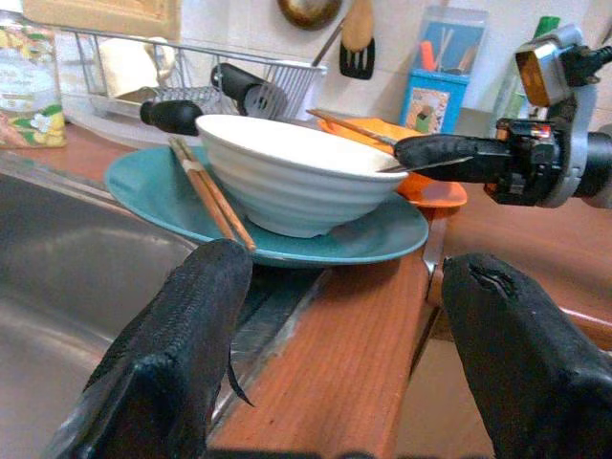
- How far is the spot at (273, 380) from me, looking through this camera? In m, please. Digits only.
= 0.178
- How far is the spot at (211, 285) from where the picture was taken? In m, please. Digits only.
= 0.075
- Depth-wise, how much farther is the spot at (454, 278) than the spot at (185, 327)? In m, please. Digits only.
= 0.032
